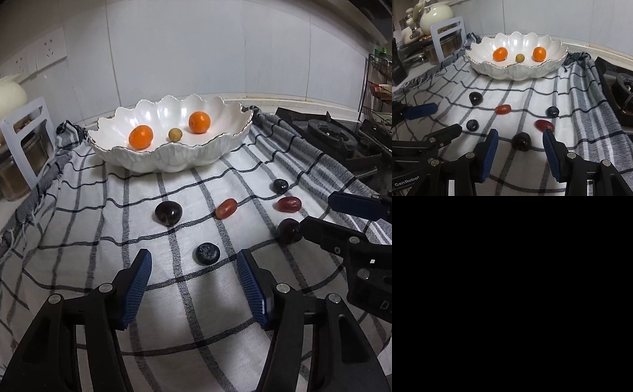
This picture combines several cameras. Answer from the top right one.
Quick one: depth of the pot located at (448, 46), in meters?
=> Looks like 0.425m.
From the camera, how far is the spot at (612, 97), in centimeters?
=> That's 16.3cm.
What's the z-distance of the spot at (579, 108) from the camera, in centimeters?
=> It's about 19.7cm away.
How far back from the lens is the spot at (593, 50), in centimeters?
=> 37.2cm or so.
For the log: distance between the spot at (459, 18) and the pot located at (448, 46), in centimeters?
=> Around 12.9cm, point to point.
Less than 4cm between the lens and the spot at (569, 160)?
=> no
